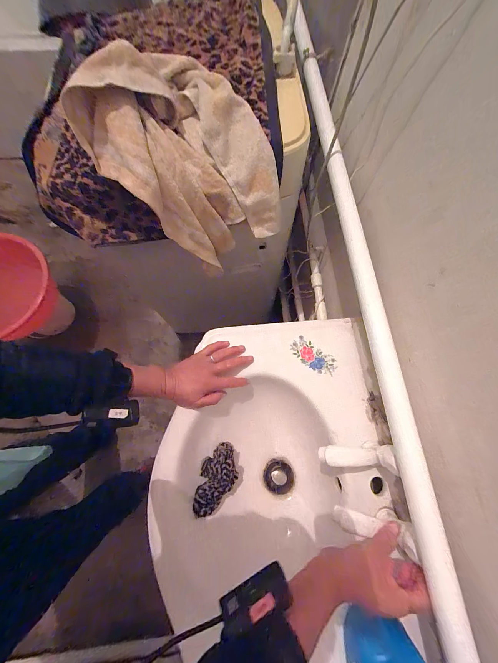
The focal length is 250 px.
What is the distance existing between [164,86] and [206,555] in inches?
28.73

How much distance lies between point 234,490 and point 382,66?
775mm

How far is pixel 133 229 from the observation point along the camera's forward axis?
1.614 feet

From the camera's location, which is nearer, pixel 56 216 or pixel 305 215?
pixel 56 216

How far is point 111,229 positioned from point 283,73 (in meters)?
0.42

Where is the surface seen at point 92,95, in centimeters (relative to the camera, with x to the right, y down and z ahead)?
(-21.2, -32.0, 33.6)

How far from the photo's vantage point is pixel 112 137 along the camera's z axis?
14.02 inches

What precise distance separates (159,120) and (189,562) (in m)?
0.69

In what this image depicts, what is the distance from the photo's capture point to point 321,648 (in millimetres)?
344

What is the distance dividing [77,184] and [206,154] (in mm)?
222

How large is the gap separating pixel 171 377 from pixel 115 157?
347mm

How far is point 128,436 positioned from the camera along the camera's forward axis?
1.02 metres

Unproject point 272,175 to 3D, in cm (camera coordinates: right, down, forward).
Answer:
(3.9, -25.7, 41.0)

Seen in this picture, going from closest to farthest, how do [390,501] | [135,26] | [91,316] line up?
[390,501], [135,26], [91,316]

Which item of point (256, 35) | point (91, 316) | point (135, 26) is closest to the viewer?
point (256, 35)

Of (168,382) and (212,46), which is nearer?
(168,382)

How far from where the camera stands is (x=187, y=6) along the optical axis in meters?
0.50

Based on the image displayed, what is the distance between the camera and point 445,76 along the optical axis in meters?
0.29

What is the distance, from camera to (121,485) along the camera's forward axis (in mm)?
900

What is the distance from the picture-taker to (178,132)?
387mm

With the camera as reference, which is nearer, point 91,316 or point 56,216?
point 56,216

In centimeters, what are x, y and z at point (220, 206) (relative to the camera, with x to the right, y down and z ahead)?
(-4.9, -21.3, 42.3)

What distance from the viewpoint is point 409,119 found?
0.35 metres
